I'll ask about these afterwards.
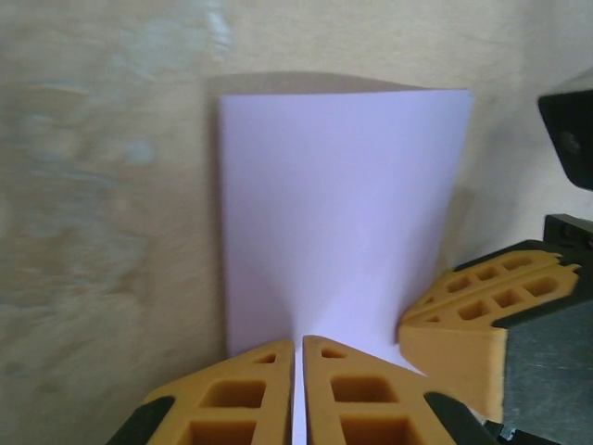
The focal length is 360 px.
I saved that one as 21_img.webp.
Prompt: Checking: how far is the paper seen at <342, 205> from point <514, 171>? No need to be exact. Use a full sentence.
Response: The Euclidean distance from the paper seen at <342, 205> to point <514, 171> measures 13 centimeters.

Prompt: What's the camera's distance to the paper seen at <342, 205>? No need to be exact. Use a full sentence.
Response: The paper seen at <342, 205> appears at a camera distance of 10 centimeters.

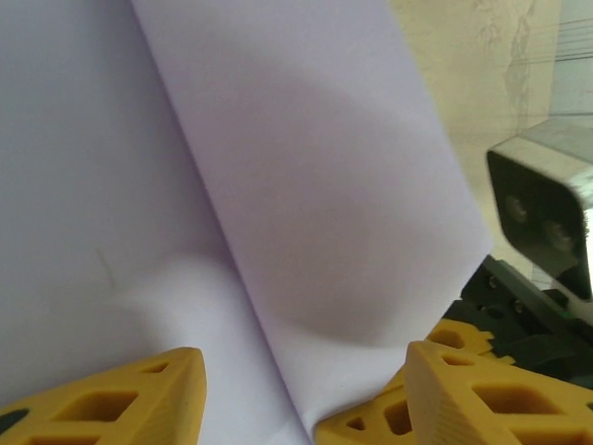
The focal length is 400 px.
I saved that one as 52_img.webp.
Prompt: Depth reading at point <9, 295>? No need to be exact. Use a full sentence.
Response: The z-distance from the camera to point <9, 295> is 7 centimeters.

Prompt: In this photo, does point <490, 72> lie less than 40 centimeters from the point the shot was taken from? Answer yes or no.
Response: Yes

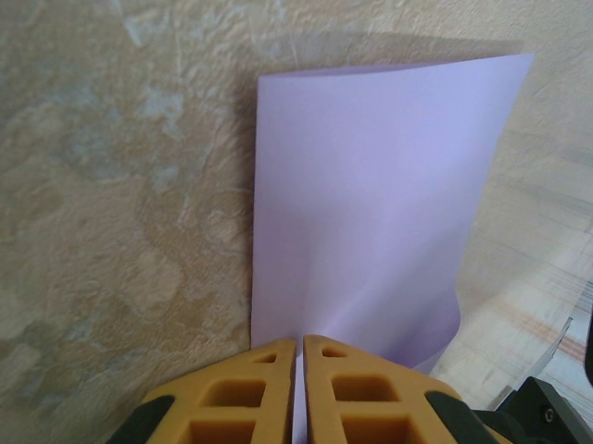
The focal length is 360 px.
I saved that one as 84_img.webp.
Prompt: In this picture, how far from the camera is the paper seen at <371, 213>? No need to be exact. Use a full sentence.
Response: The paper seen at <371, 213> is at a depth of 9 centimeters.

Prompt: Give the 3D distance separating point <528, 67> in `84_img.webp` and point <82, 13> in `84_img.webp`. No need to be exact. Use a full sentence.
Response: The direct distance between point <528, 67> in `84_img.webp` and point <82, 13> in `84_img.webp` works out to 13 centimeters.

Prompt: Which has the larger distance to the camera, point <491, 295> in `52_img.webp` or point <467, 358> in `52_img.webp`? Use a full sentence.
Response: From the camera's viewpoint, the farther of point <491, 295> in `52_img.webp` and point <467, 358> in `52_img.webp` is point <491, 295> in `52_img.webp`.

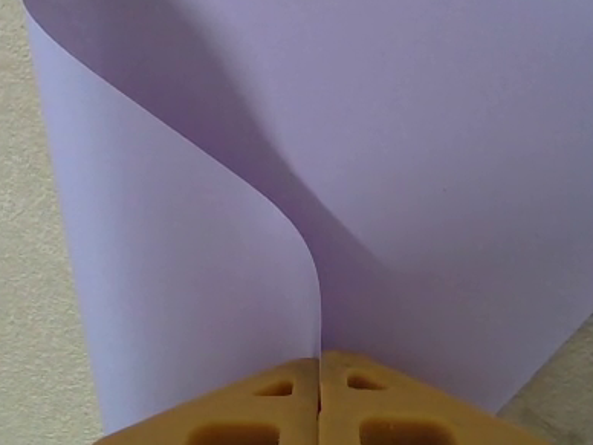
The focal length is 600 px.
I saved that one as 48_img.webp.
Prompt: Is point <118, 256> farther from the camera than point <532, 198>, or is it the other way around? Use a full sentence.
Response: Comparing point <118, 256> with point <532, 198>, the object at greater depth is point <118, 256>.

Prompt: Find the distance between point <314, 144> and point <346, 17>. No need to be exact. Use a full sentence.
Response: In the real scene, point <314, 144> and point <346, 17> are separated by 2 centimeters, point to point.

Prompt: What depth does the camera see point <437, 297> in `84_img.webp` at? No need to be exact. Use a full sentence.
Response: In camera coordinates, point <437, 297> in `84_img.webp` has a depth of 15 centimeters.

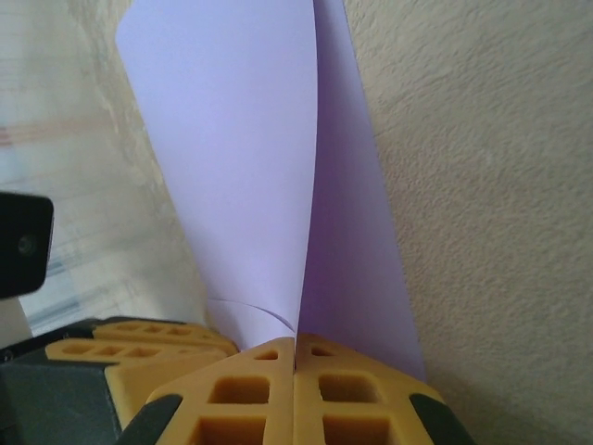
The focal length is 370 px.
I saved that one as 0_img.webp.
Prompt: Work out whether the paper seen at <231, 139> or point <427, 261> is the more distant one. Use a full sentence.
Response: Given the paper seen at <231, 139> and point <427, 261>, the farther one from the lens is the paper seen at <231, 139>.

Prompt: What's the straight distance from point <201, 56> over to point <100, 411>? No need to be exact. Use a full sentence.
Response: The actual distance between point <201, 56> and point <100, 411> is close to 11 centimeters.

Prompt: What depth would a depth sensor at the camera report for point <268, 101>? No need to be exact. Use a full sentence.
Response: Point <268, 101> has a depth from the camera of 9 centimeters.

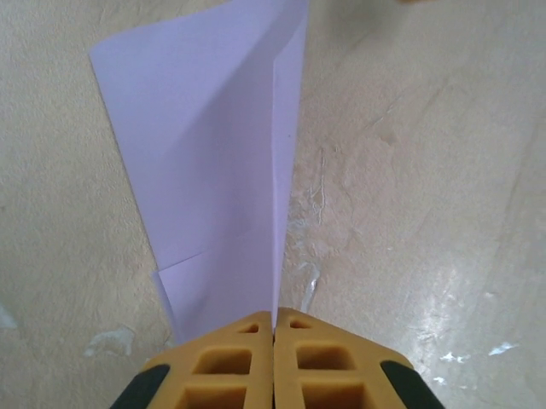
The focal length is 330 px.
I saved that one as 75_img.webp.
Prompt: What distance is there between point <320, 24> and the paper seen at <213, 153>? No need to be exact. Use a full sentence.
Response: The direct distance between point <320, 24> and the paper seen at <213, 153> works out to 9 centimeters.

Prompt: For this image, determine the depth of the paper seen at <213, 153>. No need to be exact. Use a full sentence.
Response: The camera's distance to the paper seen at <213, 153> comes out to 13 centimeters.

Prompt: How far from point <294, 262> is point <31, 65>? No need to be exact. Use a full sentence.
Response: Measured in 3D, the distance from point <31, 65> to point <294, 262> is 14 centimeters.

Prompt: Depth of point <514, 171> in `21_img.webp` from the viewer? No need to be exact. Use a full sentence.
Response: Looking through the camera, point <514, 171> in `21_img.webp` is about 18 centimeters away.

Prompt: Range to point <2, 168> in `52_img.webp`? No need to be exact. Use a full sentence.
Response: The photo places point <2, 168> in `52_img.webp` at a depth of 7 centimeters.

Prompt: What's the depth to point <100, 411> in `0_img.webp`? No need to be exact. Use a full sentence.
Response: The estimated depth of point <100, 411> in `0_img.webp` from the camera is 11 centimeters.

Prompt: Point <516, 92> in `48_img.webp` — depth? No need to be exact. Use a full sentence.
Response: Point <516, 92> in `48_img.webp` sits 8 centimeters from the camera.

